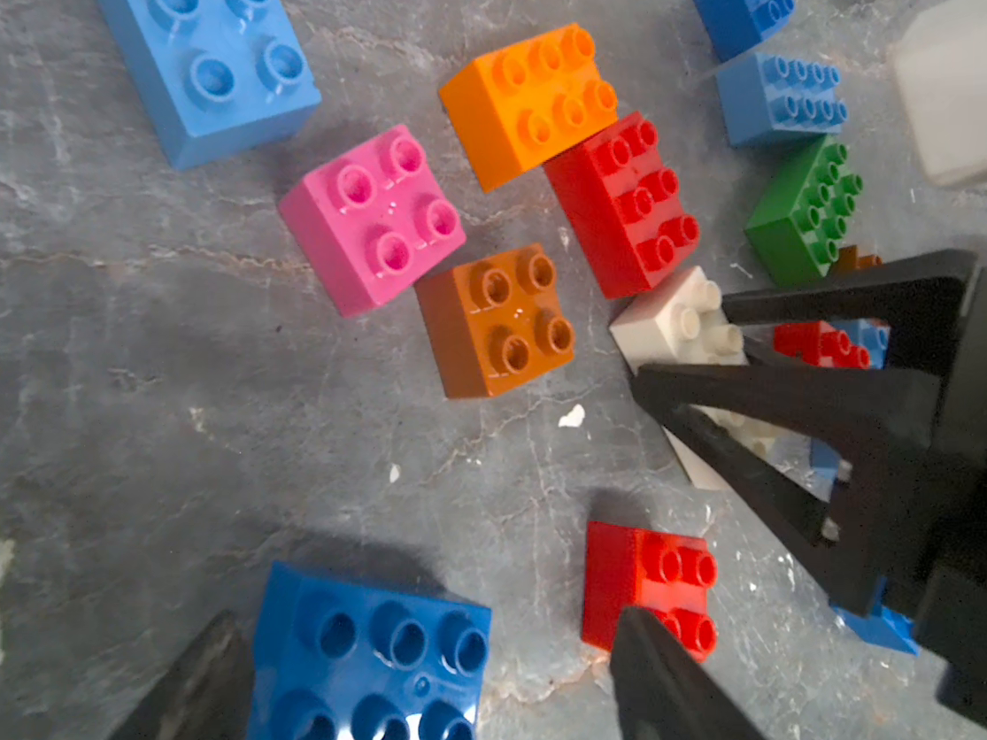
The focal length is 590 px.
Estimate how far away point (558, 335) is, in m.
0.159
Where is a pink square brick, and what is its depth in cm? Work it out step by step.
Location: (373, 219)
Opposite edges: (309, 261), (437, 183)
Size in the image = √((437 − 309)² + (261 − 183)²) = 150 px
Real size ≈ 3.6 cm
Depth = focal length × real size ÷ size in the image = 590 × 3.6 ÷ 150 = 14.2 cm
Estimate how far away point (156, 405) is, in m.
0.123
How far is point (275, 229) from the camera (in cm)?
14.2
